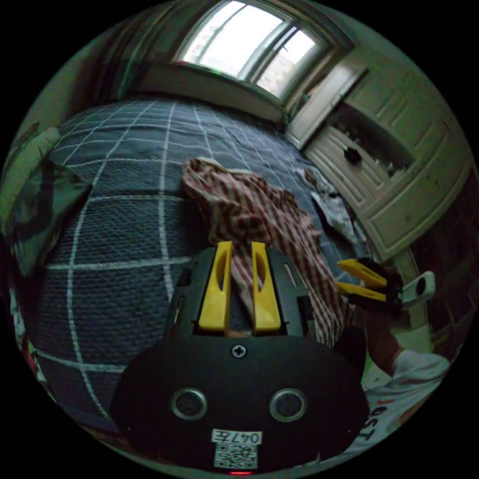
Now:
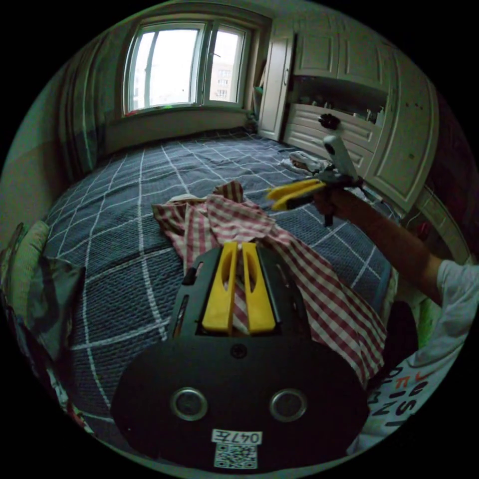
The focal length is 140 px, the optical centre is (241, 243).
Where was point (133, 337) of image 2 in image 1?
[132, 267]
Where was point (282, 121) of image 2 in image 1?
[311, 135]
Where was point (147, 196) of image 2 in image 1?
[173, 145]
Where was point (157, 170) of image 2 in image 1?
[186, 126]
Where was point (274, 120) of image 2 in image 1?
[304, 130]
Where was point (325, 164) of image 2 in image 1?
[331, 189]
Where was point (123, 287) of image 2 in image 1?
[134, 216]
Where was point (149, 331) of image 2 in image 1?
[153, 265]
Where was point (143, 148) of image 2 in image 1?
[175, 100]
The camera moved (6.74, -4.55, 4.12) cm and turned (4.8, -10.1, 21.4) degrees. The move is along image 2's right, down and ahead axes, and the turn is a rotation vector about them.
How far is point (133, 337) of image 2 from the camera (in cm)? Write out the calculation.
Match in image 1: (132, 267)
Lens distortion: too large to triangulate
Depth ≈ 15.3 cm
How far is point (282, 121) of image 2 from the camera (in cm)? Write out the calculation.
Match in image 1: (311, 135)
Lens distortion: too large to triangulate
Depth ≈ 108.9 cm
